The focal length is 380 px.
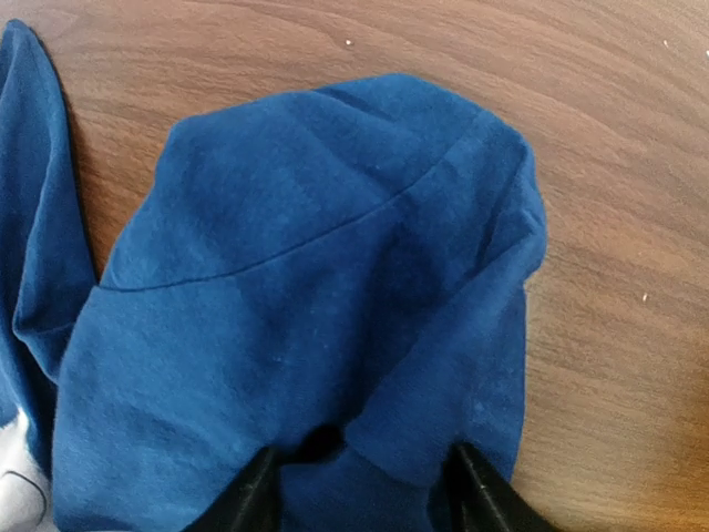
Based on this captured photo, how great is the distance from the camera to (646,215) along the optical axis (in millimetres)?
111

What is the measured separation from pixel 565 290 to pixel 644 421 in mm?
62

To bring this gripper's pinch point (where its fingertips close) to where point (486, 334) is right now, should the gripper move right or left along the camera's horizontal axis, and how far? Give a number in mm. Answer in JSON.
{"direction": "right", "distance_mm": 27}

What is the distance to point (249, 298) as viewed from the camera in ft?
0.299

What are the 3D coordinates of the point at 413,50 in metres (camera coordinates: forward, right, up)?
(0.129, 0.021, 0.083)

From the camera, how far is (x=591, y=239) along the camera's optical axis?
0.113 metres

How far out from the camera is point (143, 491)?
3.27 inches

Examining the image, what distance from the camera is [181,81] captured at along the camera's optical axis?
14.3 cm

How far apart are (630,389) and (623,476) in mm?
35

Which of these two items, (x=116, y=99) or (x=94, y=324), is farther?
(x=116, y=99)

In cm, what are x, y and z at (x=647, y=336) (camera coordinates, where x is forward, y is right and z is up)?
(10.6, 10.4, -2.6)

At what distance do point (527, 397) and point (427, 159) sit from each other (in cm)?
8.4

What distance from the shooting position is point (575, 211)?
4.53 inches

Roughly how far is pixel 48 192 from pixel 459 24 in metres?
0.192

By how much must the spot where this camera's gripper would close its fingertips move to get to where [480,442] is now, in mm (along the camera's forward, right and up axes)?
(2, 32, 4)

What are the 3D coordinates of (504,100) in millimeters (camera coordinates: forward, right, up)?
(122, 53, 60)

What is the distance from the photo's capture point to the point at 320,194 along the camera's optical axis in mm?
101

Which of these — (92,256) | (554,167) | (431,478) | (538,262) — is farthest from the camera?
(92,256)

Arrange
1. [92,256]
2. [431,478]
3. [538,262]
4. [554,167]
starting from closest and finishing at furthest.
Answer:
[431,478], [538,262], [554,167], [92,256]

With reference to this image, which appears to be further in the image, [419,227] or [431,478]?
[419,227]

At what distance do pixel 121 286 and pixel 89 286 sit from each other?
6.7 cm

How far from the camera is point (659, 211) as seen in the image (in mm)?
110

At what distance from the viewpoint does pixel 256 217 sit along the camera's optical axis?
0.093 meters

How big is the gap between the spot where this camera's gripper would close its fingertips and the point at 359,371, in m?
0.026

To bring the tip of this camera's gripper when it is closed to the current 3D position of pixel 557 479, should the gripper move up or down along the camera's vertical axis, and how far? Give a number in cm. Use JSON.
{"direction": "down", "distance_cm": 2.2}

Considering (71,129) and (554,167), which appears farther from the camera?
(71,129)

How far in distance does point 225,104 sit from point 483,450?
0.507 ft
